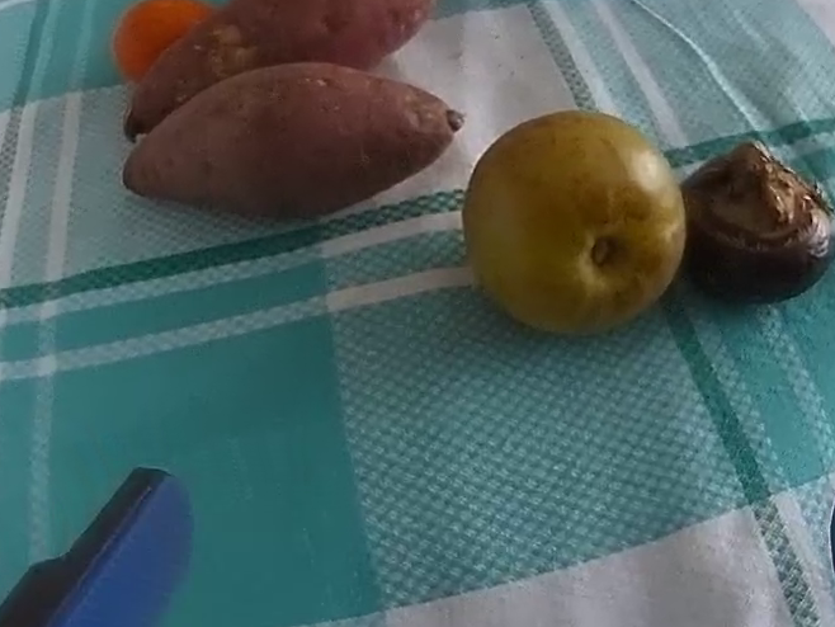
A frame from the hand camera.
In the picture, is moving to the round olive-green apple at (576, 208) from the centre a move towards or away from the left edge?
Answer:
Away from
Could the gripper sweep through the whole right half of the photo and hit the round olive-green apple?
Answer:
Yes
